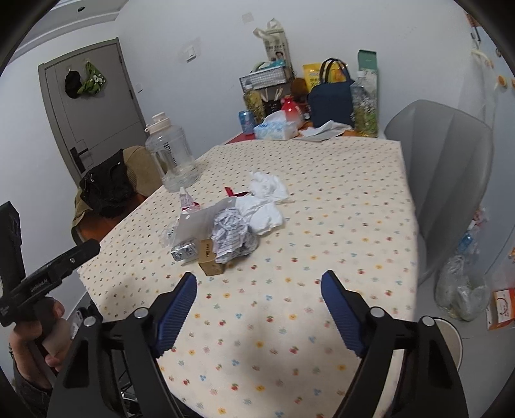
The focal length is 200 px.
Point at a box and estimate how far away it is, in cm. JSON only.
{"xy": [208, 264], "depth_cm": 25.7}
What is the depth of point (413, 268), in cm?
19.4
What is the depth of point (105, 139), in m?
1.242
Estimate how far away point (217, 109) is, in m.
1.181
